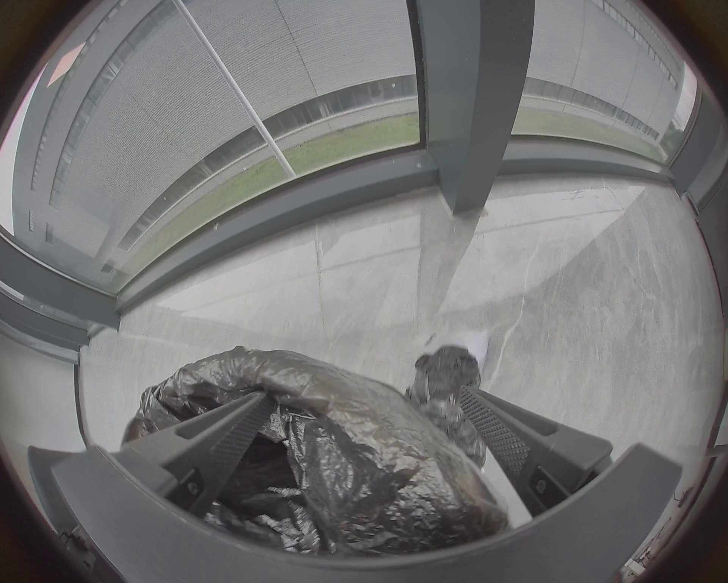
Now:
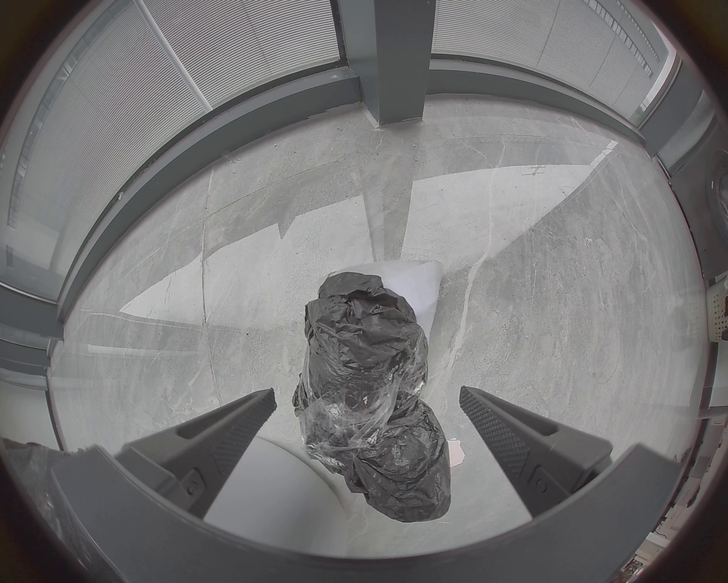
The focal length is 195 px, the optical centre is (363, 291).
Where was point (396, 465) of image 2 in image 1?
[463, 435]
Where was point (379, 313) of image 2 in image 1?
[464, 364]
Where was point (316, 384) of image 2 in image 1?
[432, 394]
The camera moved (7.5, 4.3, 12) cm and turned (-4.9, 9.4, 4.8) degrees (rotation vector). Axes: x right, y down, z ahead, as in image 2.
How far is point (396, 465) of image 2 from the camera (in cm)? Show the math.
In image 1: (463, 435)
Lens distortion: too large to triangulate
Depth by eye: about 8.0 cm
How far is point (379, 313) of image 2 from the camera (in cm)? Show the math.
In image 1: (464, 364)
Lens distortion: too large to triangulate
Depth by eye: about 9.2 cm
